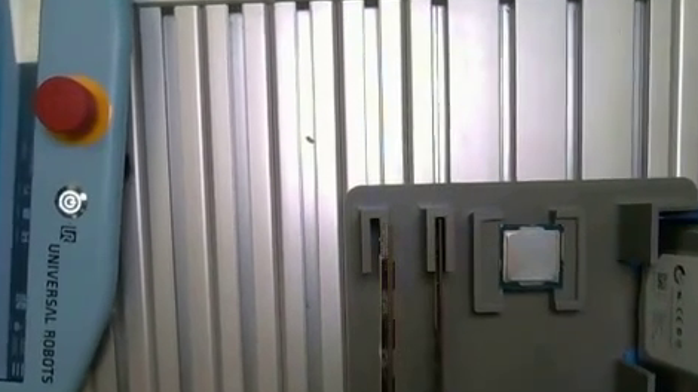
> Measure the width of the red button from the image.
1.2 inches.
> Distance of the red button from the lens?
11.7 inches.
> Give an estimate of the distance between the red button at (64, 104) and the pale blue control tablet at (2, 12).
2.8 inches.
